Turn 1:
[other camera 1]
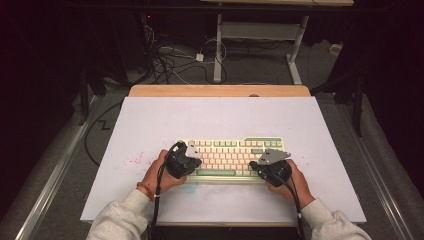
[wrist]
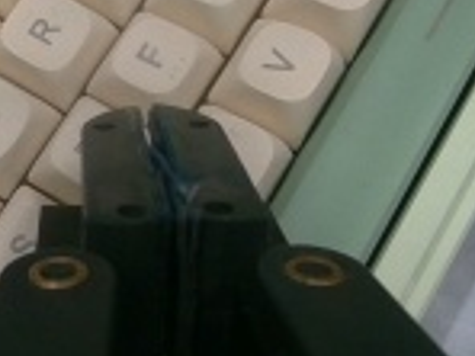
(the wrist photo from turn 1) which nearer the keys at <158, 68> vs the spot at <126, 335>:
the spot at <126, 335>
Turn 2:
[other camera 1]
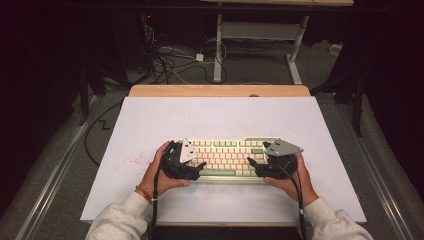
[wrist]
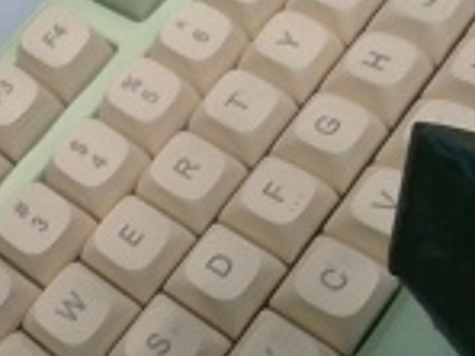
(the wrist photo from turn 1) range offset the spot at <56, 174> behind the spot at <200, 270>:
2.7 centimeters
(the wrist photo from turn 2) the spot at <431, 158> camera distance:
10.0 centimeters
